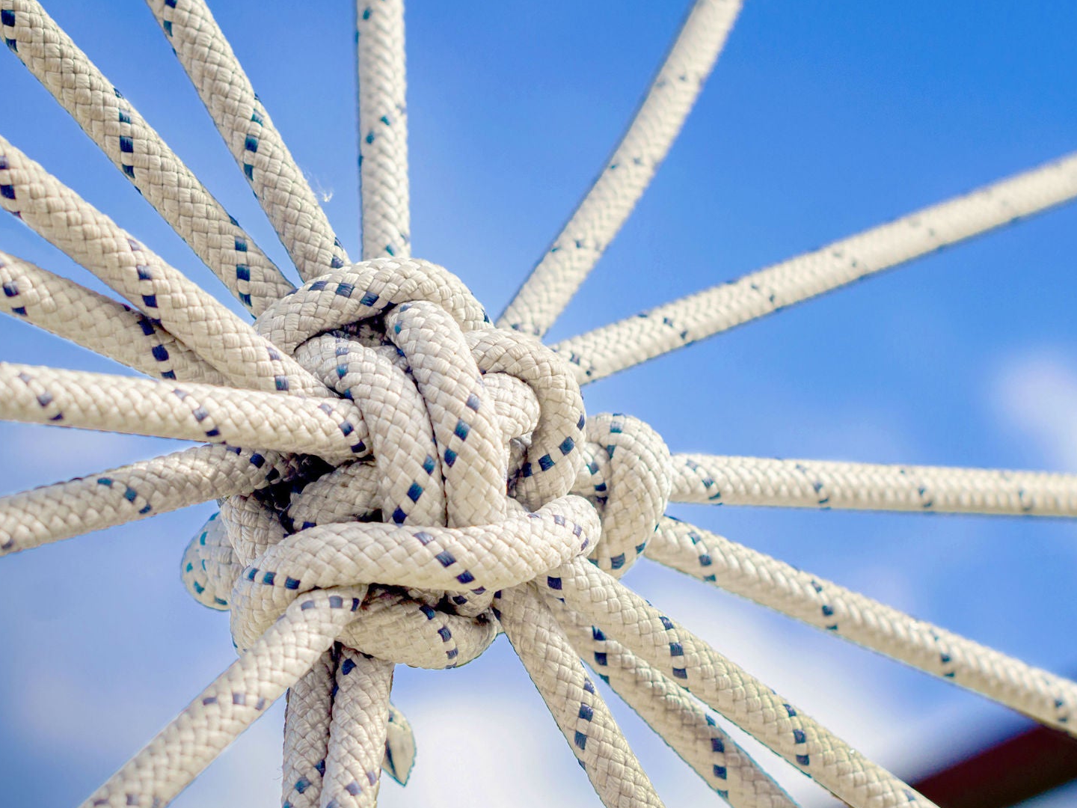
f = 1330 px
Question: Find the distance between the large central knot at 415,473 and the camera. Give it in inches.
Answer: 10 in

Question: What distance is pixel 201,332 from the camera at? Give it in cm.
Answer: 26 cm

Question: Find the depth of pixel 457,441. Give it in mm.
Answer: 255 mm

